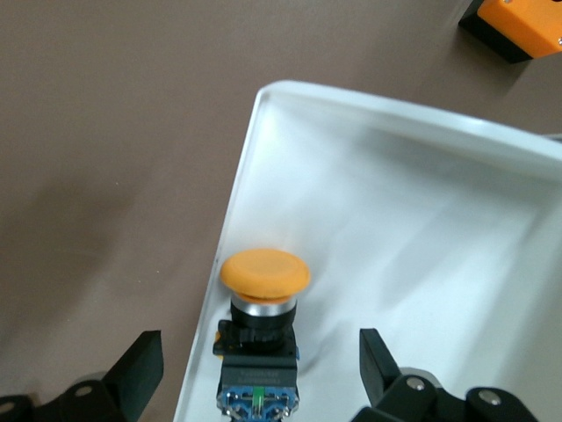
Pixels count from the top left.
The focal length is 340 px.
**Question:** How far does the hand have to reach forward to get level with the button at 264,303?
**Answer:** 4.6 centimeters

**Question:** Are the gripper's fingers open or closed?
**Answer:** They are open.

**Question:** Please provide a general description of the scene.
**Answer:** A push button with a rounded yellow-orange cap and a dark body is positioned over the edge of a white tray on a brown surface. Two black gripper fingers are visible along the lower edge of the image. Part of an orange and black object appears in the upper right corner.

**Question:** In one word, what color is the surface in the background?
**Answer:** Brown

